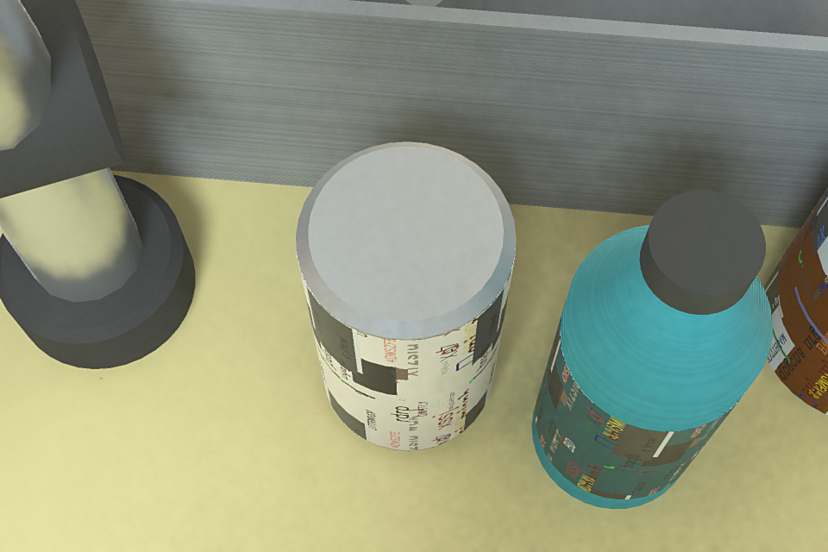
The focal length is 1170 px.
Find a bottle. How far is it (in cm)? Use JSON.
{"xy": [653, 350], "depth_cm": 32.1}
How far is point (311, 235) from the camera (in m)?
0.347
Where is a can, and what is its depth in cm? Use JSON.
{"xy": [406, 290], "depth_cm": 33.9}
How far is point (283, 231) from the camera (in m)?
0.484
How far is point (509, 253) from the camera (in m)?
0.347
